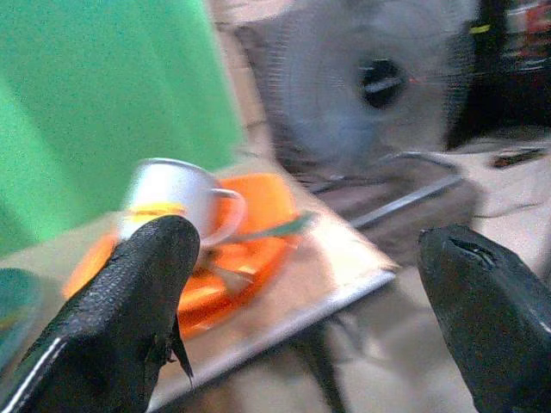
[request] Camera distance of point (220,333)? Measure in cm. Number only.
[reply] 27.2
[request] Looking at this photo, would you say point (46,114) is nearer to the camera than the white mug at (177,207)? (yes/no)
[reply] no
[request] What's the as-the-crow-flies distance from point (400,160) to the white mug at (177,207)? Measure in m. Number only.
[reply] 0.744
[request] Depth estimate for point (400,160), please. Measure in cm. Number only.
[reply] 89.3
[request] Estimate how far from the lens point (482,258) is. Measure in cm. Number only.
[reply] 7.5
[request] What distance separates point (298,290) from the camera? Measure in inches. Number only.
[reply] 11.6
